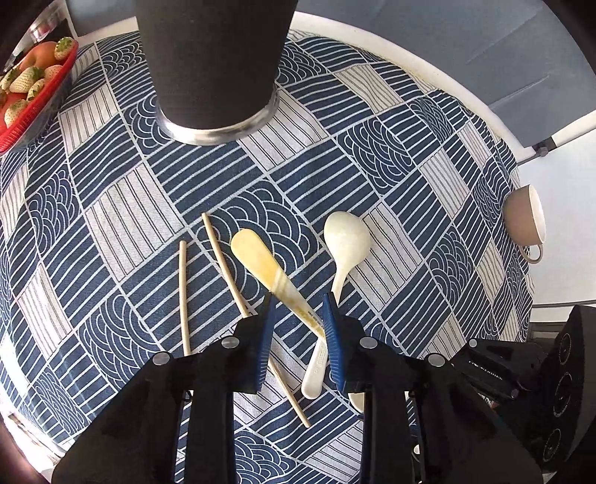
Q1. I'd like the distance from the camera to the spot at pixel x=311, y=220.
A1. about 177 millimetres

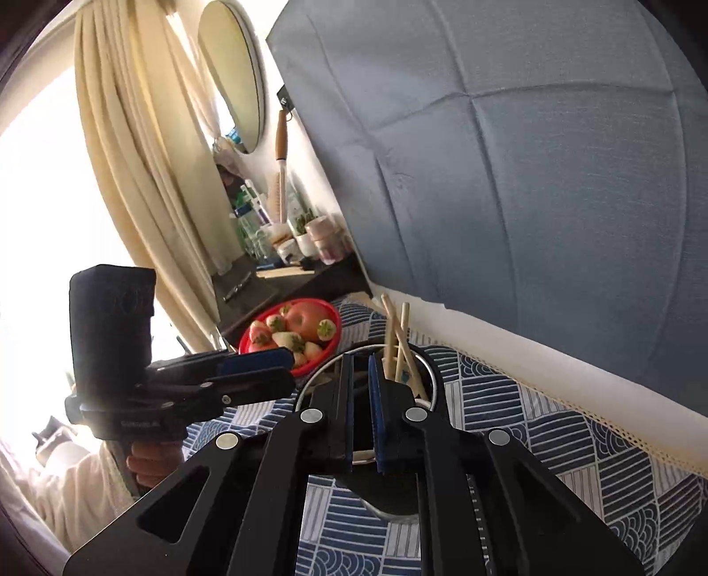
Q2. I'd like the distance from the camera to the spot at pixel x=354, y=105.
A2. about 330 millimetres

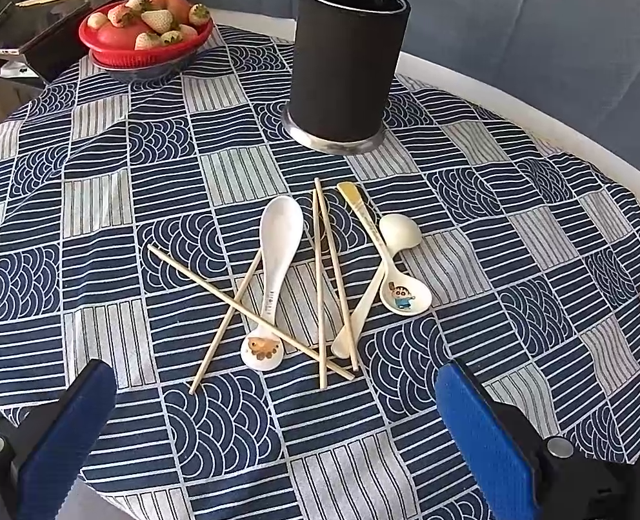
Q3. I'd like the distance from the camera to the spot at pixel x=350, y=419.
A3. about 267 millimetres

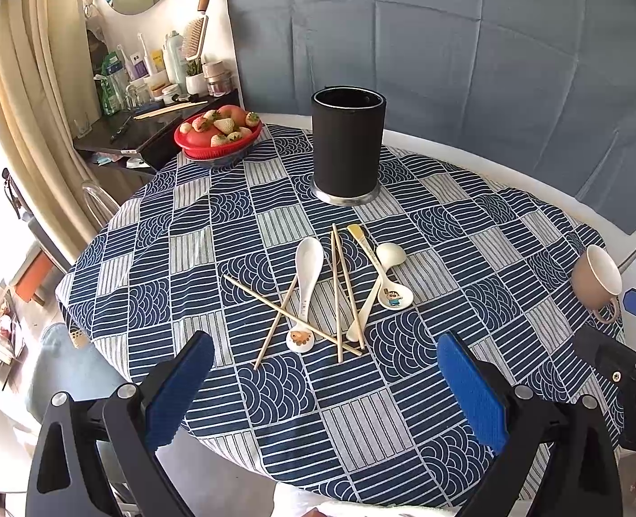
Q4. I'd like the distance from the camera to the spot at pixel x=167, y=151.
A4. about 540 millimetres

